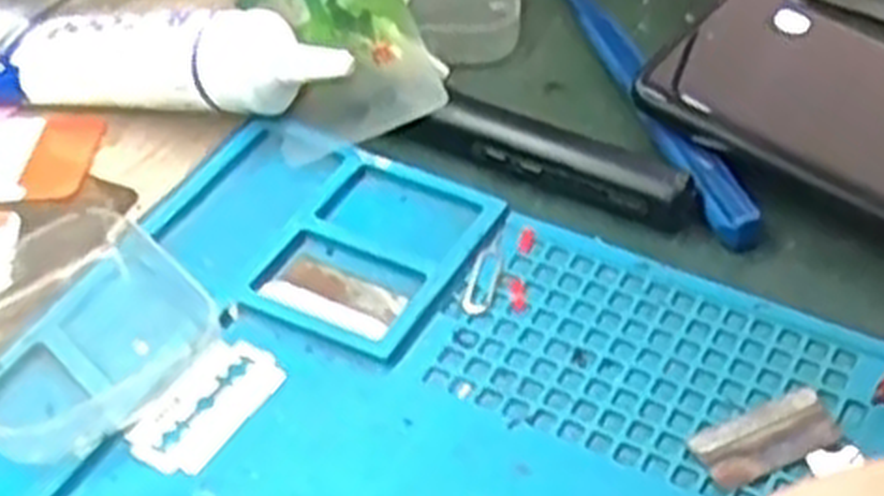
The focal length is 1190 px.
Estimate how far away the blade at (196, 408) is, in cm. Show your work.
Opposite edges: (259, 347), (147, 466)
Real size ≈ 4.2 cm
Size in the image = √((259 - 147)² + (466 - 347)²) = 163 px
Depth = focal length · real size / size in the image = 1190 · 4.2 / 163 = 30.7 cm
